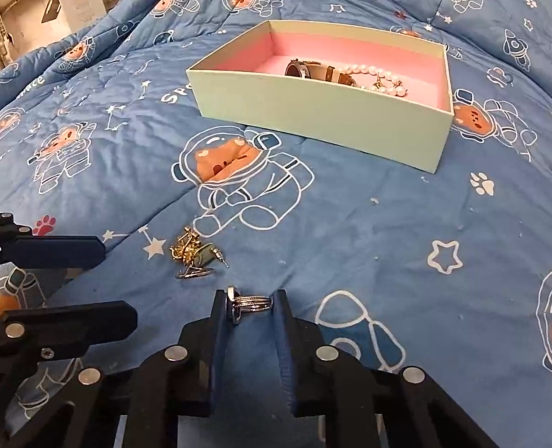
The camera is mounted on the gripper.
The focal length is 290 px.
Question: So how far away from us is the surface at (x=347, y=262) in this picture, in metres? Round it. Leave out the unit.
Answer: 0.13

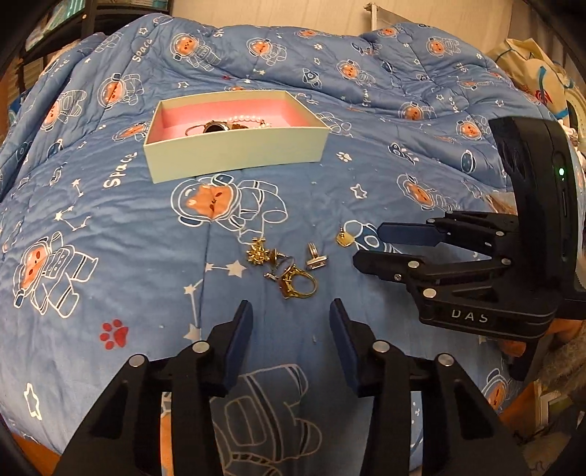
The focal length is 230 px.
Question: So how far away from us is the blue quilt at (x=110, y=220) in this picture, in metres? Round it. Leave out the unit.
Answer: 0.15

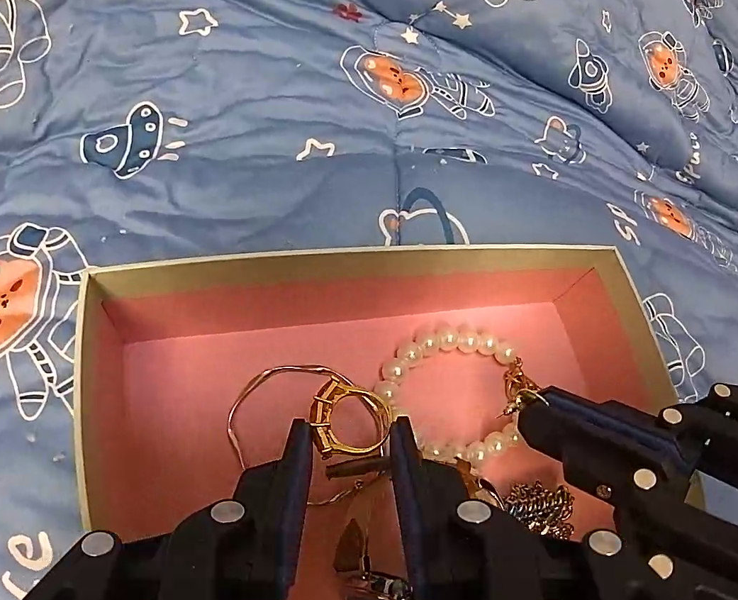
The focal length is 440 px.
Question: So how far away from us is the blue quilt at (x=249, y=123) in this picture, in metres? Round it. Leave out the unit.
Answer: 0.22

